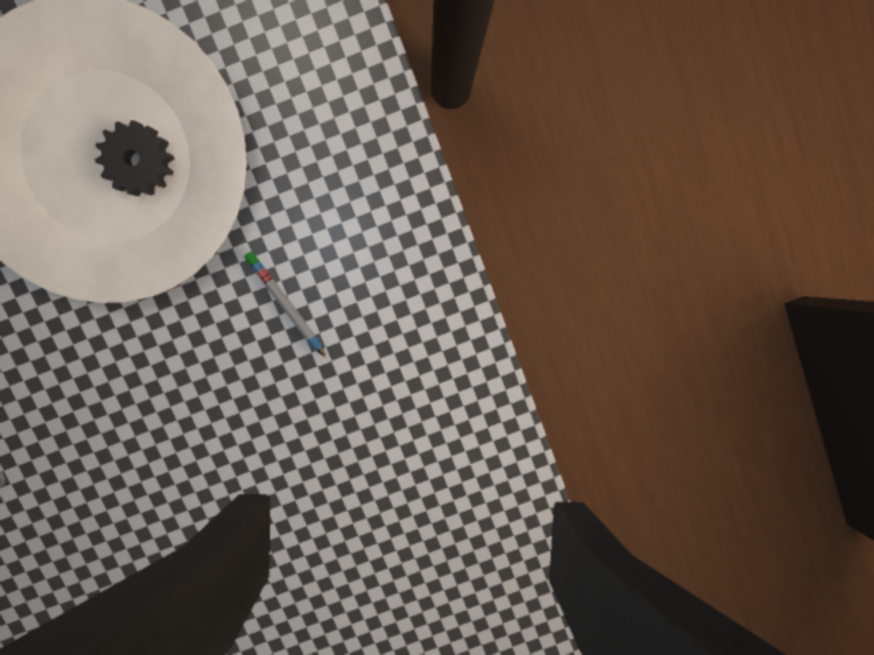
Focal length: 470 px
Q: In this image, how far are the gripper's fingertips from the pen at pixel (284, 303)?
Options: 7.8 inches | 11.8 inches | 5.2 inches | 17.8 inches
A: 11.8 inches
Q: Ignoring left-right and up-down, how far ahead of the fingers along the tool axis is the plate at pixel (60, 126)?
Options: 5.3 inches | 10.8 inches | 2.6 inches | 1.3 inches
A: 10.8 inches
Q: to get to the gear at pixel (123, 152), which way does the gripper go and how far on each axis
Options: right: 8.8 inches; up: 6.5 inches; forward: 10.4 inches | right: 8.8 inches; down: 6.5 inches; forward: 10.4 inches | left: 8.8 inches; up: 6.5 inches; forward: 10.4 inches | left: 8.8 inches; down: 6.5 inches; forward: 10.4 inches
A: left: 8.8 inches; up: 6.5 inches; forward: 10.4 inches
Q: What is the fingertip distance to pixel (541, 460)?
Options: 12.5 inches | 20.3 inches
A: 12.5 inches
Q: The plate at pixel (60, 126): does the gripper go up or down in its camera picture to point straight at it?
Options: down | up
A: up
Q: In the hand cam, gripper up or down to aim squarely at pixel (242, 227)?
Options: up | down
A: up
